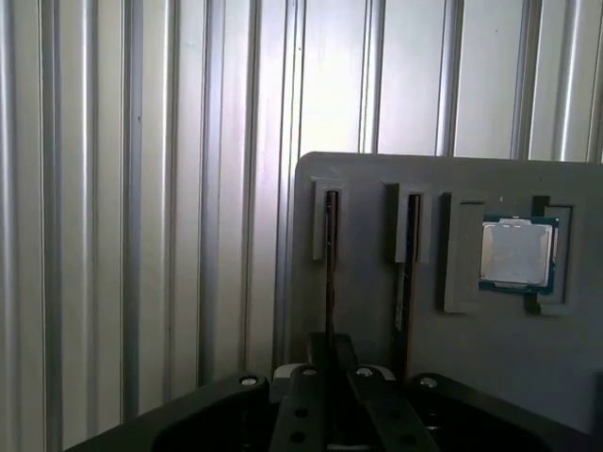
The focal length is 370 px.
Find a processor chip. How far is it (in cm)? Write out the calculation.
Pixel: (518, 245)
Edge pixels: (516, 291), (521, 218)
Size in the image = sqrt((521 - 516)^2 + (291 - 218)^2) = 73 px
Actual size: about 3.6 cm
Depth = focal length * actual size / size in the image = 370 * 3.6 / 73 = 18.2 cm
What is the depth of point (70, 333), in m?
0.190
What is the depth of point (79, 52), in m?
0.180
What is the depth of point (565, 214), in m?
0.175
